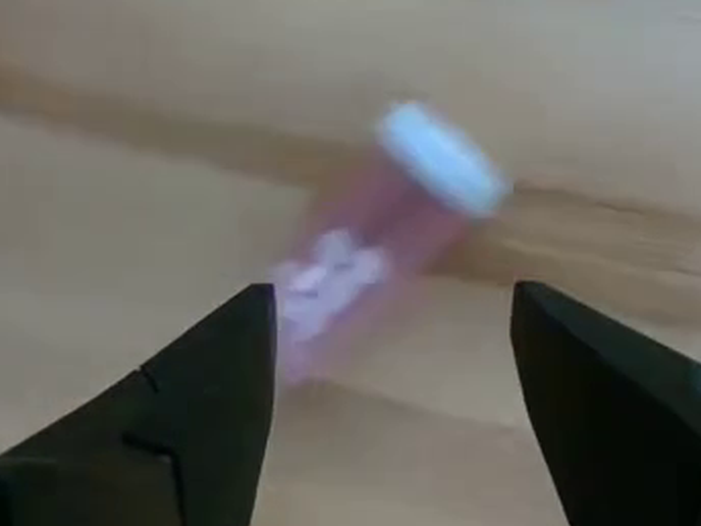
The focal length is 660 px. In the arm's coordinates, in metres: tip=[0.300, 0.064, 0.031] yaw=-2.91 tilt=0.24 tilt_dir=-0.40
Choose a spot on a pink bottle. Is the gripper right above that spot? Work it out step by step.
Pink bottle: at (428, 186)
Where the gripper would land: (425, 252)
Gap right in the picture ≈ 0.001 m
Gap up in the picture ≈ 0.016 m
Picture right, in the arm's axes = (cos(yaw), sin(yaw)) = (cos(-2.91), sin(-2.91)) = (-0.973, -0.230)
Picture up, in the arm's axes = (-sin(yaw), cos(yaw)) = (0.230, -0.973)
Move = gap right × picture right + gap up × picture up = 0.001 × (-0.973, -0.230) + 0.016 × (0.230, -0.973) = (0.003, -0.016) m
New position = tip + move = (0.300, 0.064) + (0.003, -0.016) = (0.303, 0.048) m
Length of the move = √(0.003² + (-0.016)²) = 0.016 m
Lined up (within 0.02 m)? 0.016 < 0.02, so yes
